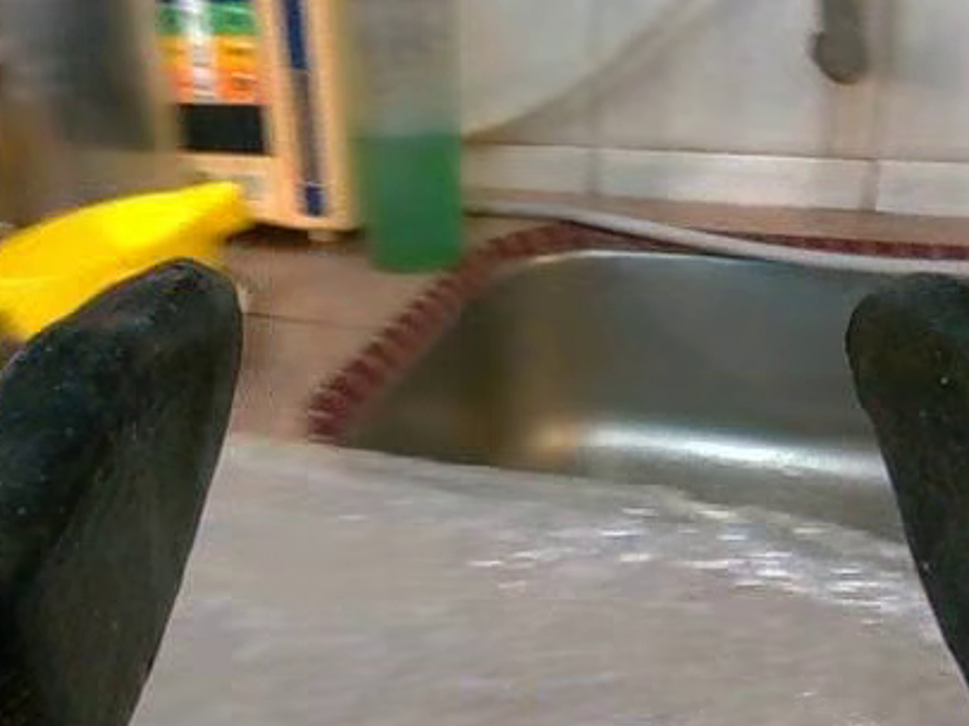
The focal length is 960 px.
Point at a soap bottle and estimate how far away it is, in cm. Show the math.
Position in the image: (404, 10)
Opposite edges: (359, 93), (454, 88)
Span in pixels = √((454 - 359)² + (93 - 88)²) = 95 px
Physical span ≈ 5.3 cm
Distance = focal length × physical span / span in pixels = 960 × 5.3 / 95 = 53.6 cm
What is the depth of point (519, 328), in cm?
59.8
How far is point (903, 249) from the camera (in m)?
0.565
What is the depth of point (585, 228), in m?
0.630
